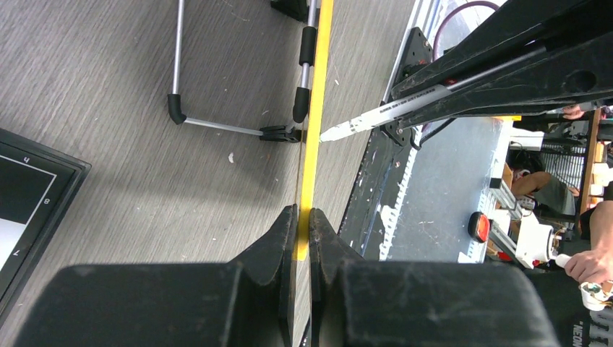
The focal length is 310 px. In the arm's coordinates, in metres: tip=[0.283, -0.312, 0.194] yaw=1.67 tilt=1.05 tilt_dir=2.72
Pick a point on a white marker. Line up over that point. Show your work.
White marker: pixel (411, 103)
Going straight down, the gripper lands at: (175, 192)
Error right in the picture ≈ 0.055 m
Error up in the picture ≈ 0.056 m
Picture right, in the arm's axes = (cos(yaw), sin(yaw)) = (cos(1.67), sin(1.67)) = (-0.099, 0.995)
Picture up, in the arm's axes = (-sin(yaw), cos(yaw)) = (-0.995, -0.099)
Move = error right · picture right + error up · picture up = 0.055 · (-0.099, 0.995) + 0.056 · (-0.995, -0.099) = (-0.061, 0.049) m
Goal = tip + move = (0.283, -0.312) + (-0.061, 0.049) = (0.222, -0.263) m
Distance to move = √((-0.061)² + 0.049²) = 0.078 m
Lined up already (within 0.02 m)? 0.078 ≥ 0.02, so no
